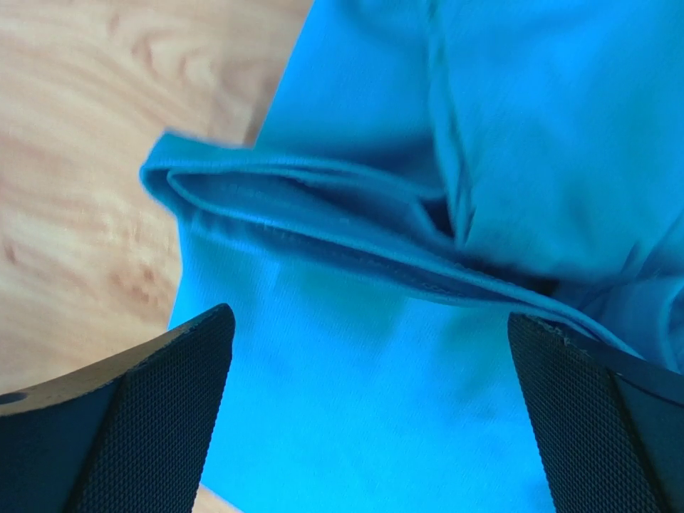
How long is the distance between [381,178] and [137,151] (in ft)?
0.347

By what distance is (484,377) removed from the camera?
0.543ft

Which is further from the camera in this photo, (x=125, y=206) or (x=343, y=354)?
(x=125, y=206)

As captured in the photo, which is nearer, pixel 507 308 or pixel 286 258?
pixel 507 308

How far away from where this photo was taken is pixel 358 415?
0.187 meters

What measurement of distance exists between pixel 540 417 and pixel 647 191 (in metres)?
0.075

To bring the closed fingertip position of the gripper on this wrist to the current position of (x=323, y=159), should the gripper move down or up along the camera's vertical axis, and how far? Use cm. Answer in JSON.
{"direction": "up", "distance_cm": 5.0}

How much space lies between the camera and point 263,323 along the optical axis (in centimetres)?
18.9

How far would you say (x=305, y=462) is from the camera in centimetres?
20.1

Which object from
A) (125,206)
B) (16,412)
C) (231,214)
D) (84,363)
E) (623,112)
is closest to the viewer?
(16,412)

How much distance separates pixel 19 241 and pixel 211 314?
0.153 m

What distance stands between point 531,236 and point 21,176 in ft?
0.723

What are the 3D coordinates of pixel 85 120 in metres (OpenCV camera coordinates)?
(-0.106, -0.056, 0.197)

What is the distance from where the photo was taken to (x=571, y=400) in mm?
98

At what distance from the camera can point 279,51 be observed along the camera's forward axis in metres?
0.163

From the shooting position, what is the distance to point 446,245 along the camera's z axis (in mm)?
151

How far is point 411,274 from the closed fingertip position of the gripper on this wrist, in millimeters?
18

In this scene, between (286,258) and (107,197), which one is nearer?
(286,258)

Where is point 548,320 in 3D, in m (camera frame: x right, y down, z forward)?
(0.056, 0.017, 0.120)

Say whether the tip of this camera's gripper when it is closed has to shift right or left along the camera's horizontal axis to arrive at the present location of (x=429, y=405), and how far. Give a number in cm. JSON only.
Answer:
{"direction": "right", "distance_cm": 2.4}

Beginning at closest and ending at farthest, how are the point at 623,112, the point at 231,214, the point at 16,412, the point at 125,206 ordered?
1. the point at 16,412
2. the point at 623,112
3. the point at 231,214
4. the point at 125,206

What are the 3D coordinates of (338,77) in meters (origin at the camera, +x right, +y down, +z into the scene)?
(-0.001, -0.061, 0.155)

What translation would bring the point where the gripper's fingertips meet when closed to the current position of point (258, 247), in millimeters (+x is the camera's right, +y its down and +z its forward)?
(-40, -20, 20)

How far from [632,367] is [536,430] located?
0.043 m

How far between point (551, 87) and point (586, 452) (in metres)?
0.101

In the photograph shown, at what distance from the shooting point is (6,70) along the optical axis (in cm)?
20.2

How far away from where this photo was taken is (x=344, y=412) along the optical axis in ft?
0.619
